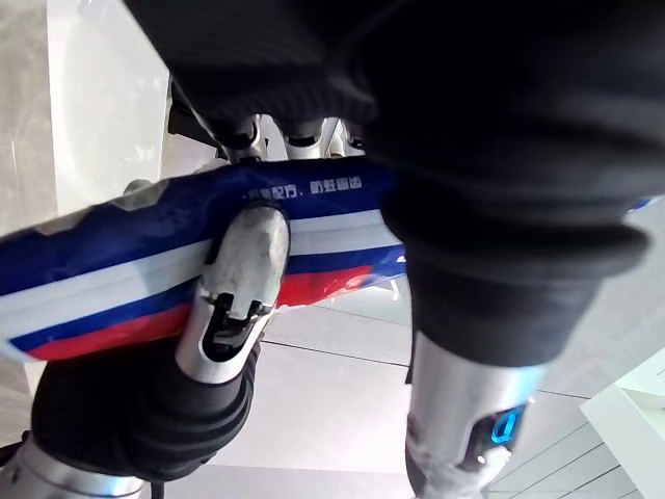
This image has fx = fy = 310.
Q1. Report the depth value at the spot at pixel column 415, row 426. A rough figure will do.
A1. Depth: 8 cm.

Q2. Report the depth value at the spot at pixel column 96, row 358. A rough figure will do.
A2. Depth: 11 cm.

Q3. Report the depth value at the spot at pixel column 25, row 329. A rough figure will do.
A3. Depth: 9 cm.

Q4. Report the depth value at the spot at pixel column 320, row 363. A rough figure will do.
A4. Depth: 112 cm.

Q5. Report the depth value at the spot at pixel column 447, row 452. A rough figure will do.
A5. Depth: 8 cm.

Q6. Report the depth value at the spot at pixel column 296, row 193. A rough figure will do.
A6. Depth: 10 cm.

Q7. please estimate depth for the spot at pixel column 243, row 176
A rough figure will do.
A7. Maybe 10 cm.

